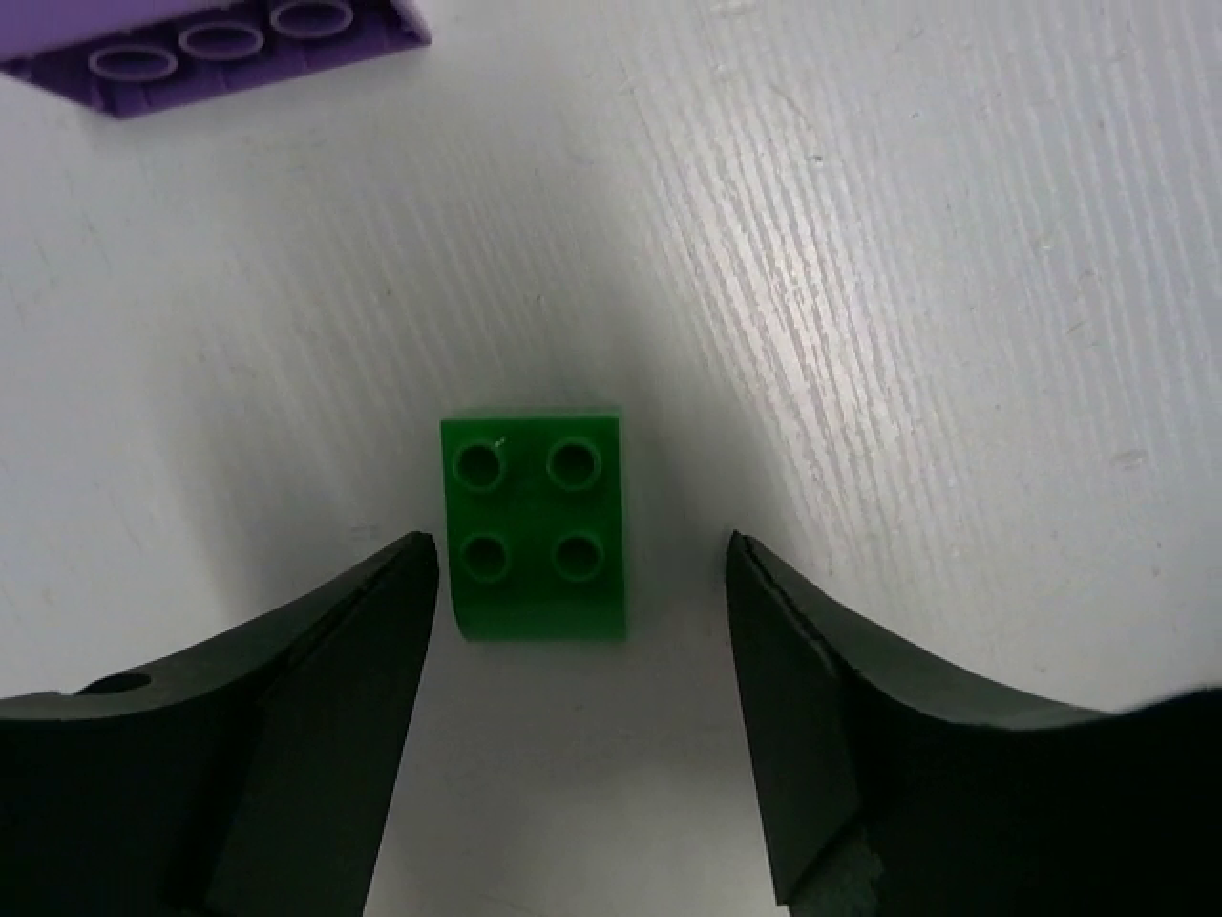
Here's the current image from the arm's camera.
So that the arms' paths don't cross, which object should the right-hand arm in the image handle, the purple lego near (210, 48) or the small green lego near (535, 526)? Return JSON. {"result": "the small green lego"}
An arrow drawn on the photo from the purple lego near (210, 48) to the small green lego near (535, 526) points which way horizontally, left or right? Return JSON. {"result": "right"}
